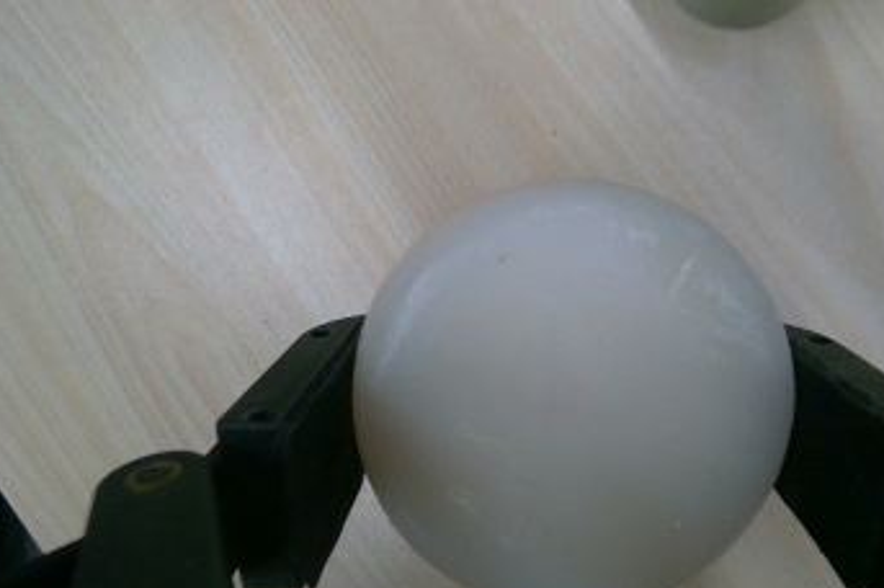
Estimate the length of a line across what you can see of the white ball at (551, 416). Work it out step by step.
Physical span ~ 6.3 cm
Edge pixels: (418, 550), (724, 244)
Apparent span = sqrt((724 - 418)**2 + (550 - 244)**2) = 433 px
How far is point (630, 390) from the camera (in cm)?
7.4
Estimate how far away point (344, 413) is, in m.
0.084
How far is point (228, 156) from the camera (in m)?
0.152
